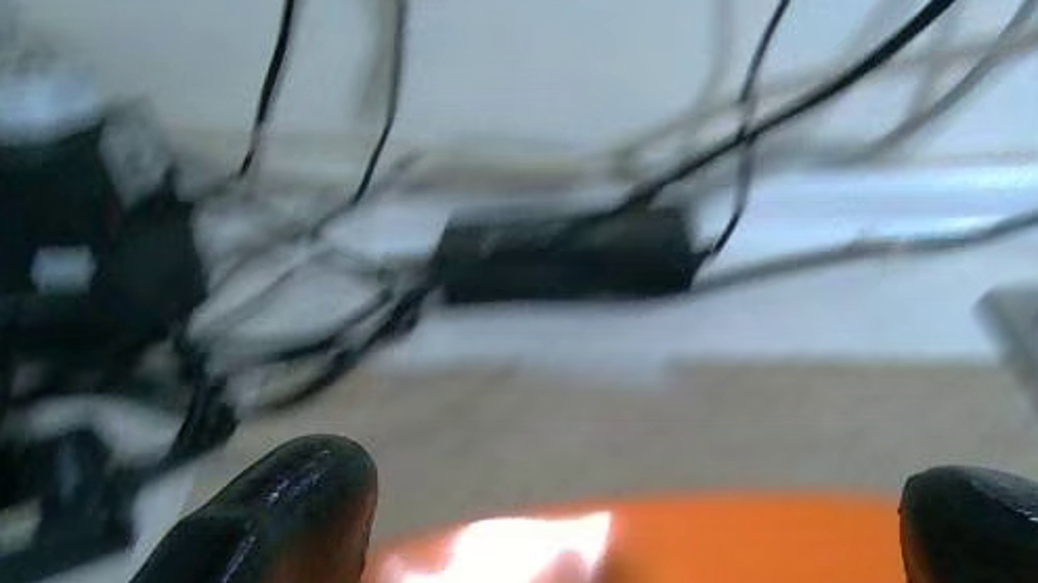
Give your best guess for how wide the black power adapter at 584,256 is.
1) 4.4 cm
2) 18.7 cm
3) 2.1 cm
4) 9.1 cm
1) 4.4 cm
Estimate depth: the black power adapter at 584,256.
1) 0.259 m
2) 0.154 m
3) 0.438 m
3) 0.438 m
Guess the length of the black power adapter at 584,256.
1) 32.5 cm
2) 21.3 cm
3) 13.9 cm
3) 13.9 cm
